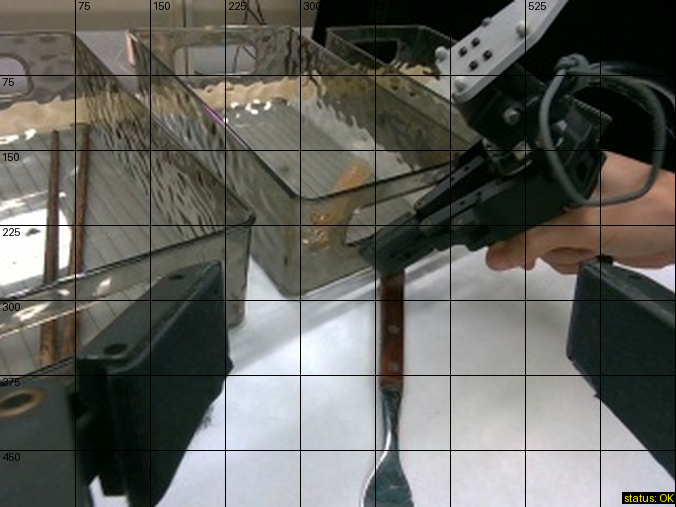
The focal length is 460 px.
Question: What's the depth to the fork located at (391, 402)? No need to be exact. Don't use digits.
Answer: Twenty-four centimetres.

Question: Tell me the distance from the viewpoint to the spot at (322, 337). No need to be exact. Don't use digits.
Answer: Twenty-seven centimetres.

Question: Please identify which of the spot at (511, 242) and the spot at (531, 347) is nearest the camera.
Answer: The spot at (511, 242).

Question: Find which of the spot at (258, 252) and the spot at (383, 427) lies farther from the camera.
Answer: The spot at (258, 252).

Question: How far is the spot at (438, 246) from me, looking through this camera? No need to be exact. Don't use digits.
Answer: Twenty-six centimetres.

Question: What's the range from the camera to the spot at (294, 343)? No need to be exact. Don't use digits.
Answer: Twenty-six centimetres.

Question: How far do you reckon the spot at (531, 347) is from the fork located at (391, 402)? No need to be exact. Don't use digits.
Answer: Eleven centimetres.

